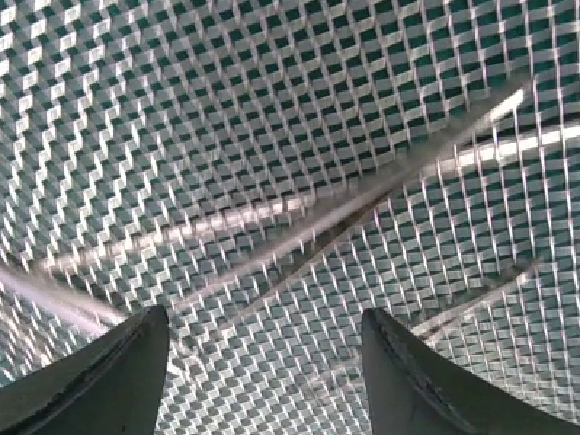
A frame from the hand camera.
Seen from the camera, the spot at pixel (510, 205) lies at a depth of 15.8 cm.
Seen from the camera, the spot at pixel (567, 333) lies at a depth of 18.5 cm.
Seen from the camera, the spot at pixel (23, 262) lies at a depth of 18.9 cm.
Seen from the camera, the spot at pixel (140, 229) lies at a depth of 17.5 cm.
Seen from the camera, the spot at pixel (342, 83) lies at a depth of 14.2 cm.
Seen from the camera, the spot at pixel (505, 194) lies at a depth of 15.6 cm.
